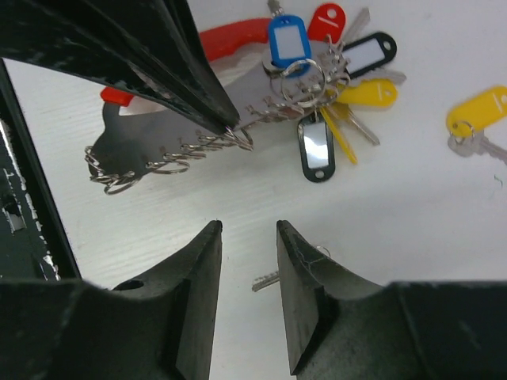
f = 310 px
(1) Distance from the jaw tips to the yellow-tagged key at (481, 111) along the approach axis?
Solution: about 9.0 cm
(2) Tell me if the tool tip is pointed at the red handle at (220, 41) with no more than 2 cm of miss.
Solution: no
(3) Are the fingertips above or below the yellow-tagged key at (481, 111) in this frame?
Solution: below
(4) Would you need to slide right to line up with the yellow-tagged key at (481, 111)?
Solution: yes
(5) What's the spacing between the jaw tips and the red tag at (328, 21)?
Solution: about 14.5 cm
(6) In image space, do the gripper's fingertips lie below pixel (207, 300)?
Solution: no
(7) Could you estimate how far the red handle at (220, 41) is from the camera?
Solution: about 19.2 cm
